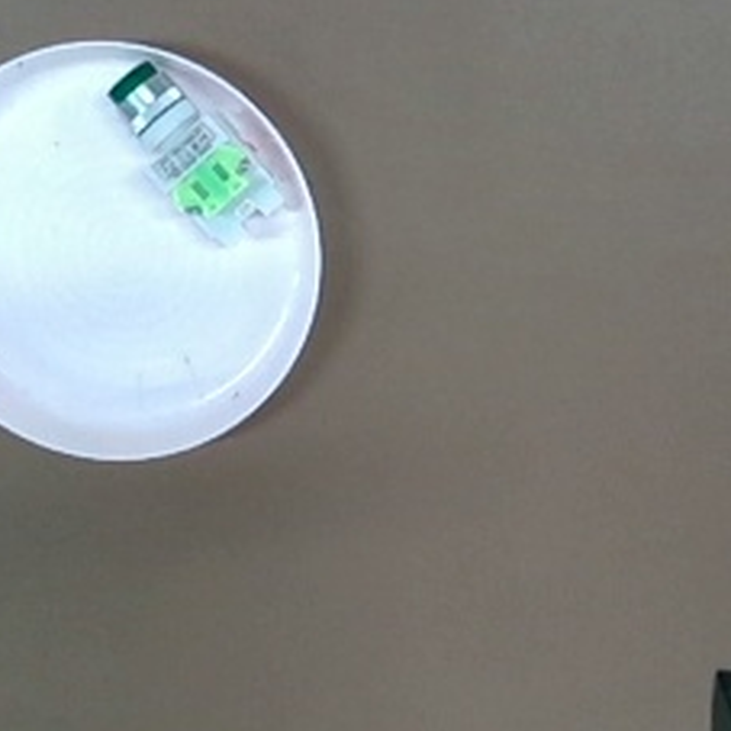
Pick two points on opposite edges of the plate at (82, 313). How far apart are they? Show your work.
True size ≈ 18.4 cm
Opposite edges: (109, 43), (109, 458)
Size in the image = 458 − 43 = 415 px
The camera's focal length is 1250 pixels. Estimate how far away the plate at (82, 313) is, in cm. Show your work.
Depth = focal length × true size / size in the image = 1250 × 18.4 / 415 = 55.4 cm
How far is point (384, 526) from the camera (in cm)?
57.3
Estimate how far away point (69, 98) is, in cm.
54.2
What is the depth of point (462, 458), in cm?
56.6
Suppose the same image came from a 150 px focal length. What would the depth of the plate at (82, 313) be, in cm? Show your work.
Depth = focal length × true size / size in the image = 150 × 18.4 / 415 = 6.7 cm
